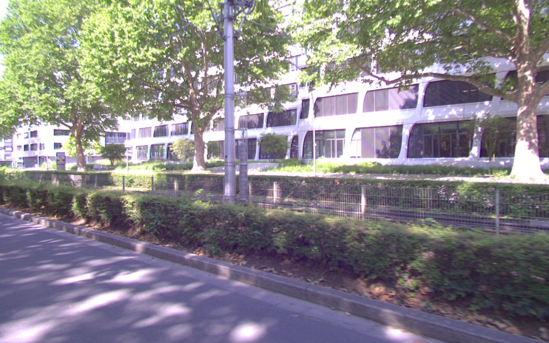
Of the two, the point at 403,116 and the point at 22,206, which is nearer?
the point at 22,206

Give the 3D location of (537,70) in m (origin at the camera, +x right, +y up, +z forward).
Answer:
(13.48, 5.05, 19.43)

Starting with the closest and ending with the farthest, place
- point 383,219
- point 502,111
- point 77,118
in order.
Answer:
point 383,219, point 502,111, point 77,118

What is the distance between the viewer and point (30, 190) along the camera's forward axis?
10.9 meters

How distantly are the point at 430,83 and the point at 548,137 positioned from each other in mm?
10846

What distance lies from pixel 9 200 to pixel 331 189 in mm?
11395

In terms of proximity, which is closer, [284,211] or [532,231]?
[532,231]

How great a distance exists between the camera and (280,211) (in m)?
9.86

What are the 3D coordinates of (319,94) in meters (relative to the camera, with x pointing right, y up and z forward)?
(4.88, 8.10, 39.61)

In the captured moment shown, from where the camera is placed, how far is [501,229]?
756cm

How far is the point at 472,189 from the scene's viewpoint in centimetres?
985

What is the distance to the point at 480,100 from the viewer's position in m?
30.4

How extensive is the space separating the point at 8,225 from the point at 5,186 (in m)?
4.71

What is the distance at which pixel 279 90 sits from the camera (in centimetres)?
3240

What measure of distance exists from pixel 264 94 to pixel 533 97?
2037 centimetres

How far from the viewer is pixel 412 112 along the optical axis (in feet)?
111

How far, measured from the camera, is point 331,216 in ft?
30.9

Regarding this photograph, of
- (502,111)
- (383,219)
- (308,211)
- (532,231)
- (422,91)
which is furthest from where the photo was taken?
(422,91)

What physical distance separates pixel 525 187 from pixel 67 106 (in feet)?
162

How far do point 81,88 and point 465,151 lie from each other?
153 ft

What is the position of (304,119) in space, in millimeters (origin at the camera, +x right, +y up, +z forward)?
(3334, 5718, 41037)

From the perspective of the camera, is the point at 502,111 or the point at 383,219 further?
the point at 502,111

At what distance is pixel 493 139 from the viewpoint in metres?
26.2
